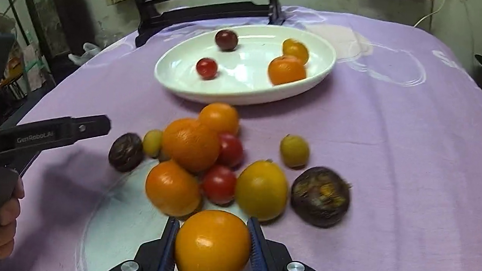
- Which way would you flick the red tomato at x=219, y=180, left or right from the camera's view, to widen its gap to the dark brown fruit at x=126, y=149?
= right
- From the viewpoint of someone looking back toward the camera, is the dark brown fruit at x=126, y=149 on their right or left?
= right
